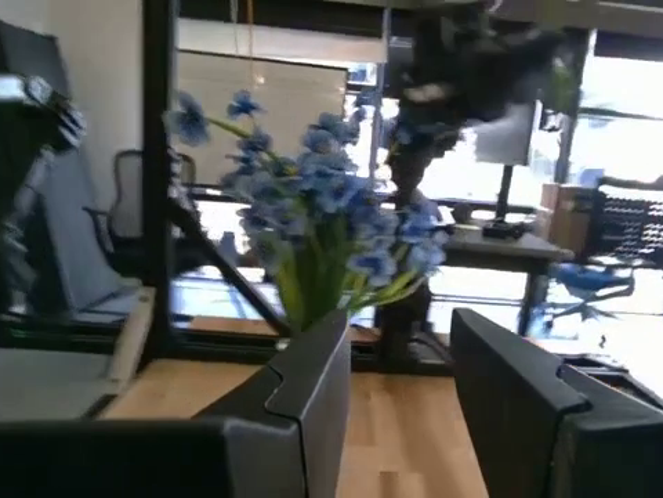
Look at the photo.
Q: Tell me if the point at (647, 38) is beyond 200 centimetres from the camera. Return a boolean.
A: true
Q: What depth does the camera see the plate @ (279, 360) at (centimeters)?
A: plate not found
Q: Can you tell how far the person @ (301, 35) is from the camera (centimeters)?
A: no person visible
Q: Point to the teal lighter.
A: teal lighter not visible
